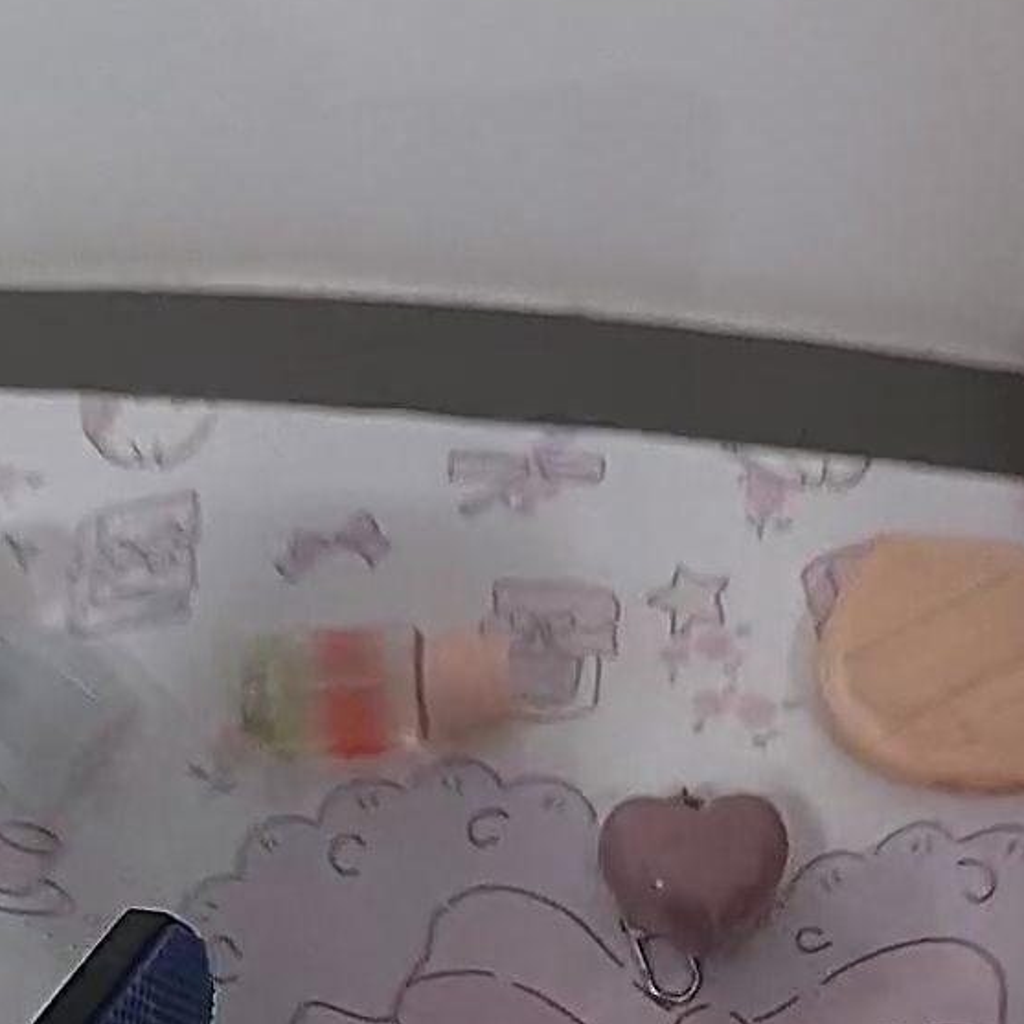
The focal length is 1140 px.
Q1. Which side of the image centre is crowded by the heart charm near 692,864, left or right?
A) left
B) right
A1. B

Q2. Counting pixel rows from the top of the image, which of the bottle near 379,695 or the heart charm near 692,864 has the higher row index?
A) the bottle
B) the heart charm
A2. B

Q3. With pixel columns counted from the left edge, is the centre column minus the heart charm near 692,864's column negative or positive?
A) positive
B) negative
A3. B

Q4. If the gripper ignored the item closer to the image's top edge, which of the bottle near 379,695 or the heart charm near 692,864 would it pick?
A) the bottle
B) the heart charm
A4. B

